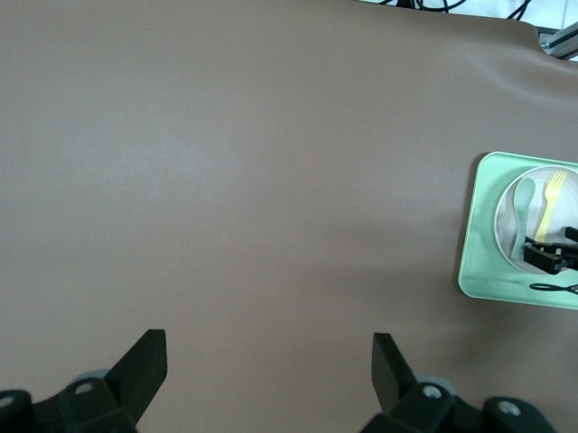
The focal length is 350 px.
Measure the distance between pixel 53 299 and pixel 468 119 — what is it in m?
0.793

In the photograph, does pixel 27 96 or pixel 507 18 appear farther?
pixel 507 18

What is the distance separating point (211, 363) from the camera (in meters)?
0.627

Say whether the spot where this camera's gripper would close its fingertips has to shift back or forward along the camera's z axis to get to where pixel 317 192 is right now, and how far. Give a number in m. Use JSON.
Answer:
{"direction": "forward", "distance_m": 0.449}

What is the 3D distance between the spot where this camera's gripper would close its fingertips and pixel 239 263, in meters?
0.459

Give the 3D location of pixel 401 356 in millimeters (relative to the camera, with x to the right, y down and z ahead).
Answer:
(41, 51, 130)

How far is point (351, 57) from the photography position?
1.964ft

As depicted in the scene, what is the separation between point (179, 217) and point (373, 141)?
0.363 metres

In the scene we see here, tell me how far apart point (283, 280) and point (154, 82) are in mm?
401

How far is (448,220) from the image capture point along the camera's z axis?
2.072 feet

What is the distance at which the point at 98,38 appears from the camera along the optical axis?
57.1 cm

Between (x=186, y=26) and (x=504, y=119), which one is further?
(x=504, y=119)

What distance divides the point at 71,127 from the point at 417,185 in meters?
0.601

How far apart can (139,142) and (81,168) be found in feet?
0.351

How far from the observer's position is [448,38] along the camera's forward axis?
0.606 meters

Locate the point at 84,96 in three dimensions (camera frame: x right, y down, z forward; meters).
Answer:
(-0.345, -0.206, 0.578)

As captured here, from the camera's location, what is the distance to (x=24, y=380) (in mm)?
609

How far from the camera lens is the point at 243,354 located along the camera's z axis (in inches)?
24.76

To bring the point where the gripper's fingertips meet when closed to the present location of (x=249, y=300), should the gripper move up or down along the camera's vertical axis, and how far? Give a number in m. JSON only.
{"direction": "down", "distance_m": 0.081}

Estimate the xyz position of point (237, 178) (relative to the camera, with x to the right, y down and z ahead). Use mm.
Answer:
(-94, -73, 603)

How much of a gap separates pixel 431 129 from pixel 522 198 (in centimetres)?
20.4

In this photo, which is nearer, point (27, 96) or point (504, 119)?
point (27, 96)

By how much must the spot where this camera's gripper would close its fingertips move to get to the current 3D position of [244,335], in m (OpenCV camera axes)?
(-0.075, 0.144, 0.462)

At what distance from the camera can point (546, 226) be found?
2.054 ft

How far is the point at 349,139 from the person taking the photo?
0.609 metres
